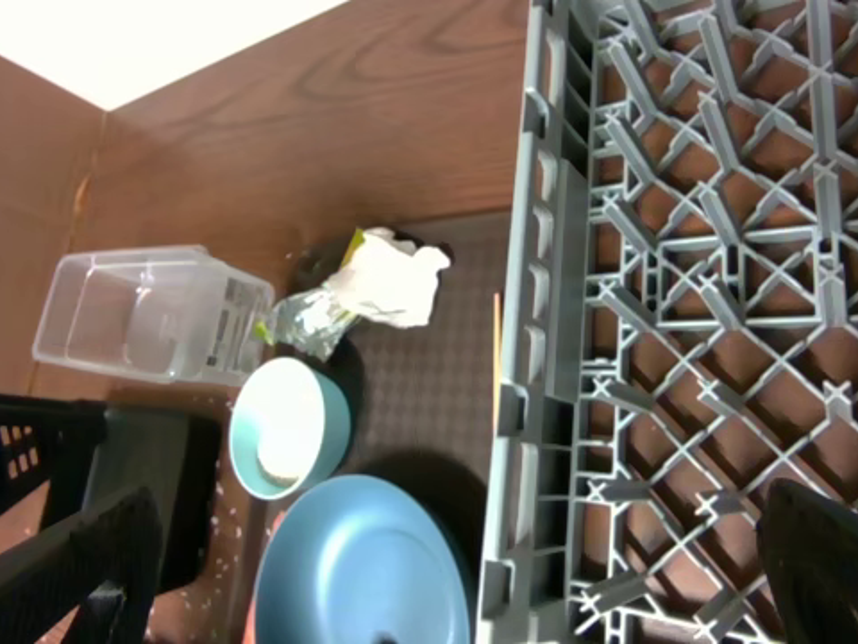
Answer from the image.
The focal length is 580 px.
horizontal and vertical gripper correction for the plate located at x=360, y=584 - 0.085 meters left / 0.313 meters down
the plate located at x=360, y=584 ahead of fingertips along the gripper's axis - 0.260 meters
